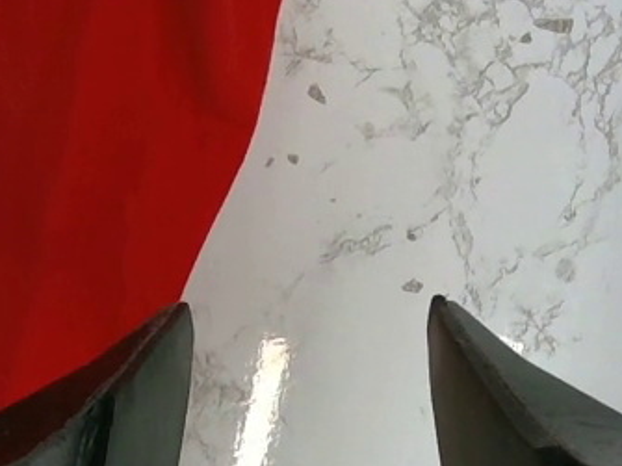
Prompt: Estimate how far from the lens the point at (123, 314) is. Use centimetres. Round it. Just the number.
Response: 29

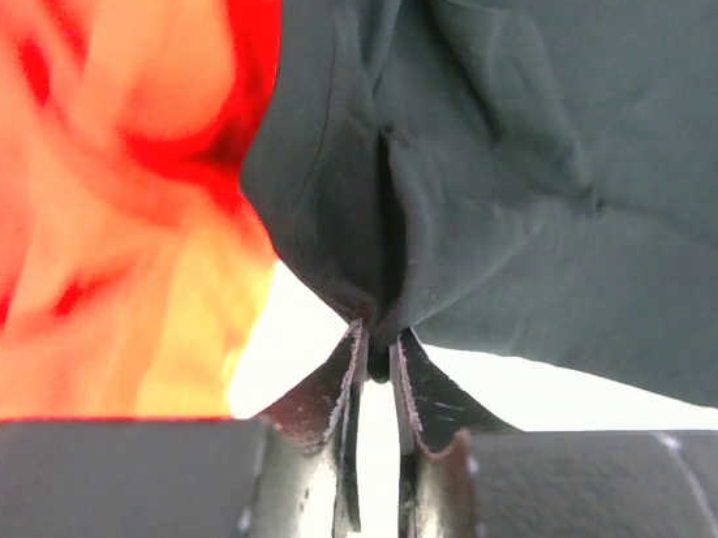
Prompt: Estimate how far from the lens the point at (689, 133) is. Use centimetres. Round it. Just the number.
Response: 31

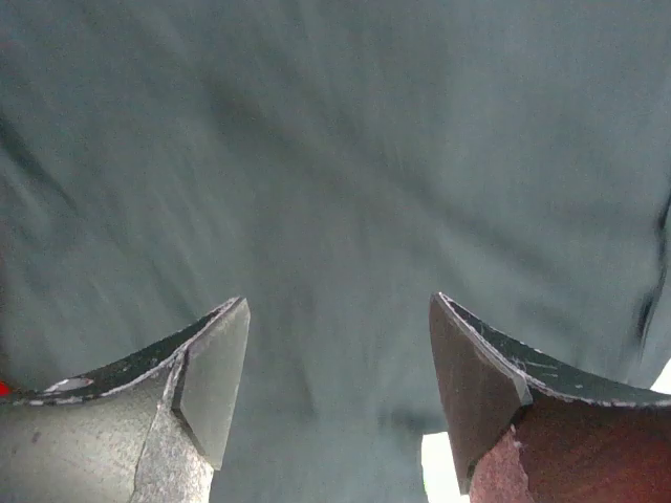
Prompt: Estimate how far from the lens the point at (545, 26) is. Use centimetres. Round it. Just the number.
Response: 24

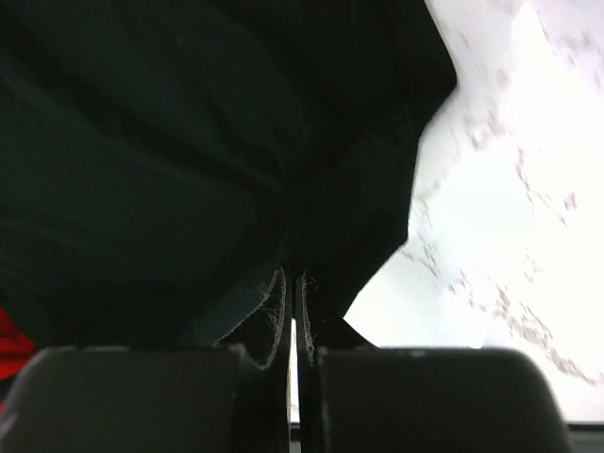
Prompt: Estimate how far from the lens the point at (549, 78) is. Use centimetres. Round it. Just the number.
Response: 16

